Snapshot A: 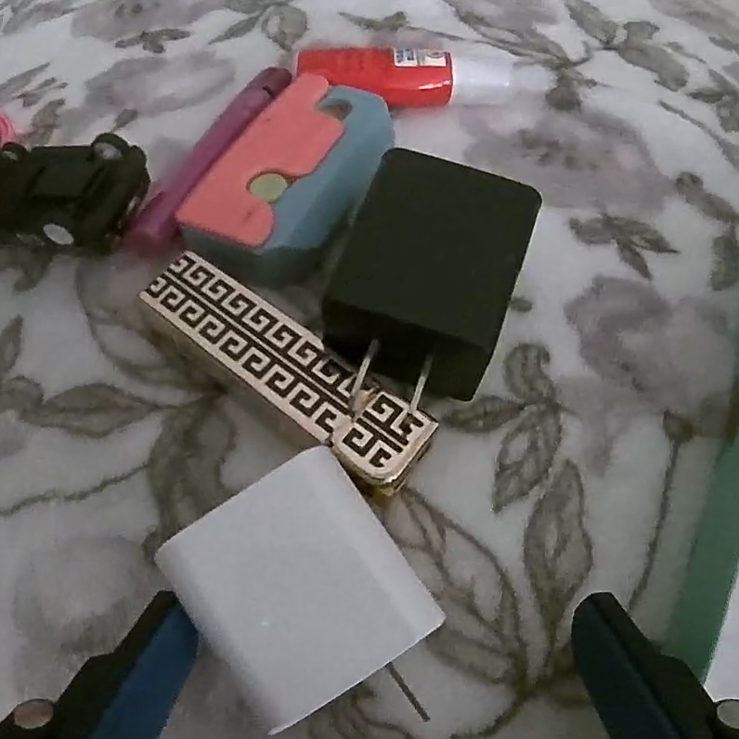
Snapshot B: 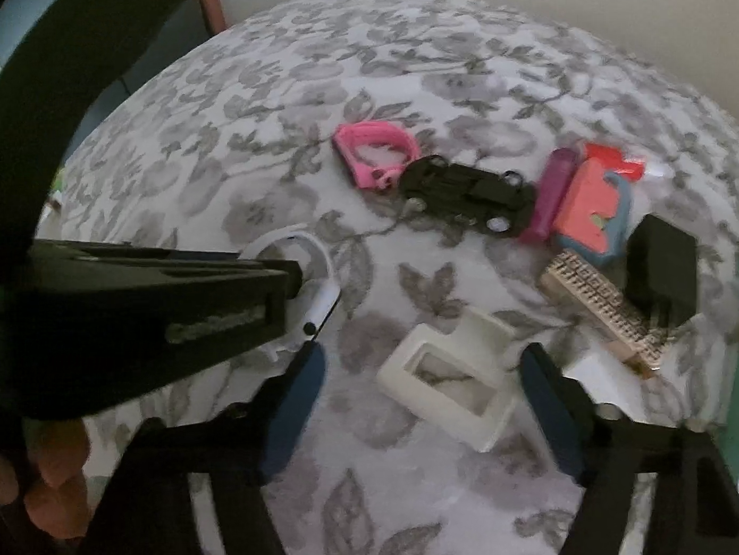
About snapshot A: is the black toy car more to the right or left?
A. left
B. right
A. left

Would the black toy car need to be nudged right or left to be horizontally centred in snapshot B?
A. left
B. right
A. left

